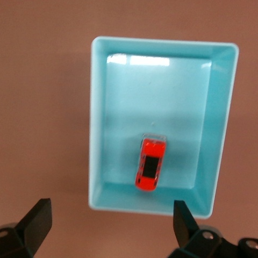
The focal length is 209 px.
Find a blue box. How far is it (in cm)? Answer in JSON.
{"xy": [223, 118], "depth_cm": 37.0}
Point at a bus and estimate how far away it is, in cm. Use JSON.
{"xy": [150, 164], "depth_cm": 43.5}
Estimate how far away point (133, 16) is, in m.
0.426
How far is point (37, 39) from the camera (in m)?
0.447
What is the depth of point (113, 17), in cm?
42.9
